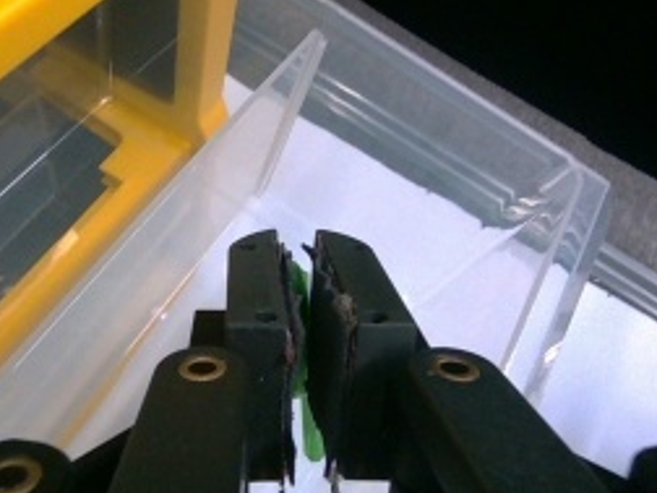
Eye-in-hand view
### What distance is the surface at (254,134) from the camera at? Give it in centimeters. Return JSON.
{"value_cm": 13.7}

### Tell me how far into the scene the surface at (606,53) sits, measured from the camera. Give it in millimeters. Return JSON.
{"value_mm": 1117}

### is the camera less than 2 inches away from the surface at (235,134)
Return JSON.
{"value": false}

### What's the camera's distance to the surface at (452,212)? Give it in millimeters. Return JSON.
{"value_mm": 373}

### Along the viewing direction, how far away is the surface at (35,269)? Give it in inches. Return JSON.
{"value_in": 6.5}

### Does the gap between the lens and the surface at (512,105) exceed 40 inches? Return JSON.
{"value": true}

